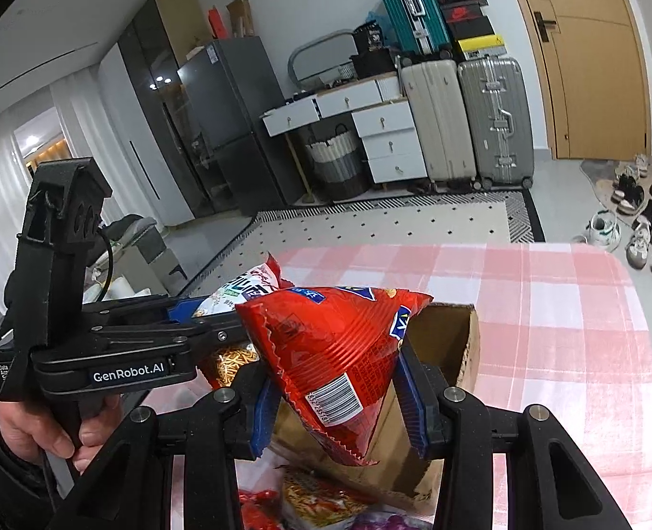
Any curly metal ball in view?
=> No
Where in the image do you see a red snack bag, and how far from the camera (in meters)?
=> (329, 348), 0.09 meters
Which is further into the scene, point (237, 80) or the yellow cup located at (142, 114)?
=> This photo doesn't show any yellow cup.
